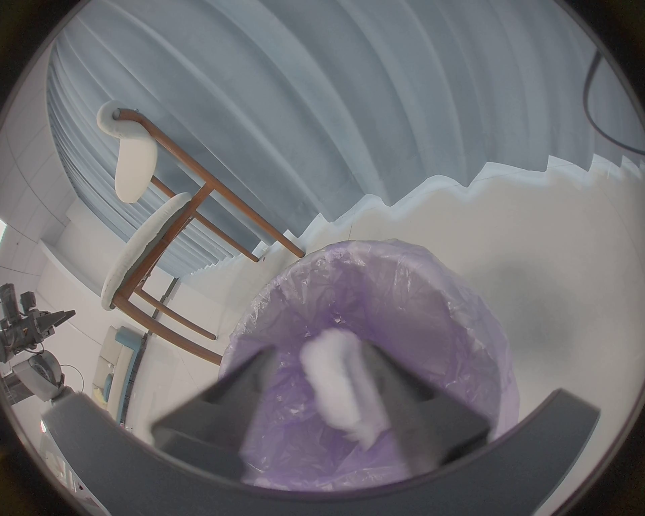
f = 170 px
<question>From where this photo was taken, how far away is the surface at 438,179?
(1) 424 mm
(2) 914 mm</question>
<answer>1</answer>
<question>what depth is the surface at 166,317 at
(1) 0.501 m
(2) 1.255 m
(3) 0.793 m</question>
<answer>2</answer>
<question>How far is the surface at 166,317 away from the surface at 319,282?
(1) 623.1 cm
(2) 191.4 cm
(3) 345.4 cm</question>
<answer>2</answer>
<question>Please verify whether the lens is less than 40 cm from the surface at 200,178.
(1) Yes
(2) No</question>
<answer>2</answer>
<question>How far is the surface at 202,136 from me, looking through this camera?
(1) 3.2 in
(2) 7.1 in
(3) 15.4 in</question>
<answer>3</answer>
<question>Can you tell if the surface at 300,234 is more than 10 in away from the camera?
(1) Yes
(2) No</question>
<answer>1</answer>
